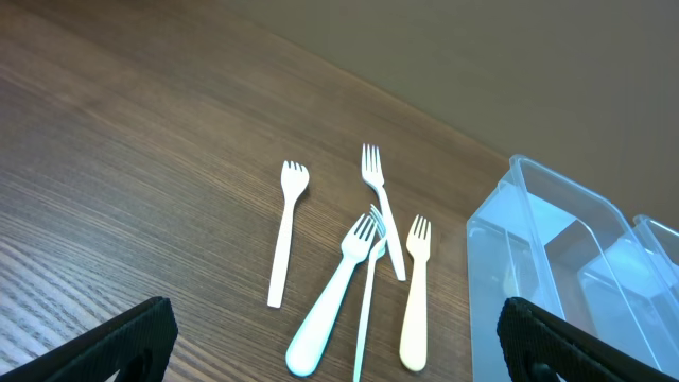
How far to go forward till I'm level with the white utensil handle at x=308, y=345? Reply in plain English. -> Measured along the approach axis, the fingertips are short of the white utensil handle at x=308, y=345 by 9.2 cm.
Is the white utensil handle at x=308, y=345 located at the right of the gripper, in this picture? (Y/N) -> N
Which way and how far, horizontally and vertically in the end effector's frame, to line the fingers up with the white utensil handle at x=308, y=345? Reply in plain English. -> The sideways and vertical offset from the gripper's axis to the white utensil handle at x=308, y=345 is 2.1 cm to the left and 12.3 cm down.
